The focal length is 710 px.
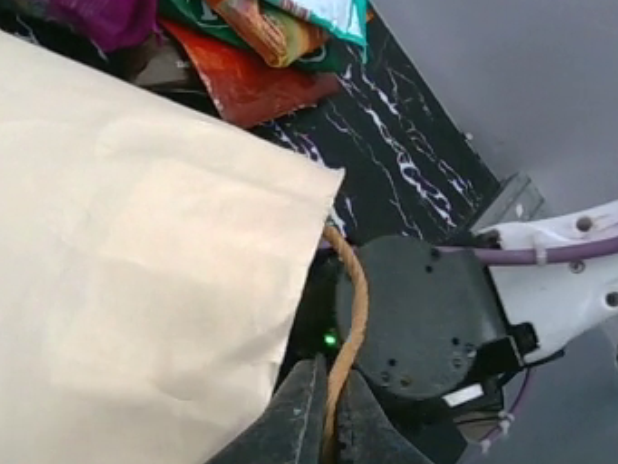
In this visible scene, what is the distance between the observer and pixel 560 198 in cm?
83.0

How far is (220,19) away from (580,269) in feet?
1.17

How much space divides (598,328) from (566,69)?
305mm

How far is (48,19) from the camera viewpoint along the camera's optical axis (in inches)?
18.93

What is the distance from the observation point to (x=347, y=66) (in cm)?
71.2

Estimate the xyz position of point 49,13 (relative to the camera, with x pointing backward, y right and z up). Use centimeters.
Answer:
(-47.5, -16.7, 14.0)

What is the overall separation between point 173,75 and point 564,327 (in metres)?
0.34

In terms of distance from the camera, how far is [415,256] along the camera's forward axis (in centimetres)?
29.9

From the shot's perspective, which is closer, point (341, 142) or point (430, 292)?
point (430, 292)

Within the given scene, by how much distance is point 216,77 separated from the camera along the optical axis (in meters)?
0.54

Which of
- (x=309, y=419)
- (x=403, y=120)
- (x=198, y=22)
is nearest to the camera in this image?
(x=309, y=419)

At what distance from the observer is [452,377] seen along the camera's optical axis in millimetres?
284

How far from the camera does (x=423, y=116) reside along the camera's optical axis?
763mm

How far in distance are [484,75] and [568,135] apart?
0.373ft

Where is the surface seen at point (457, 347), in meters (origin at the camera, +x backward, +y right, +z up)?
(-0.289, 0.062, -0.048)

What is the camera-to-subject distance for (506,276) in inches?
12.30

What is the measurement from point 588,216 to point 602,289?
3.3 centimetres

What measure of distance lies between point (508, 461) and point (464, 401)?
0.37m

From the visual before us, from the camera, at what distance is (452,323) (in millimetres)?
292

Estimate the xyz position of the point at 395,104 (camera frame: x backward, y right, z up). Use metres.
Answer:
(-0.740, 0.090, 0.130)

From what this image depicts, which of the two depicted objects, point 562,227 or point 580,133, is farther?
point 580,133

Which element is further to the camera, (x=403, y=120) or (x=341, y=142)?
(x=403, y=120)

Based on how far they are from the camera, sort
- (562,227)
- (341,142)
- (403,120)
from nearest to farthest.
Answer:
1. (562,227)
2. (341,142)
3. (403,120)
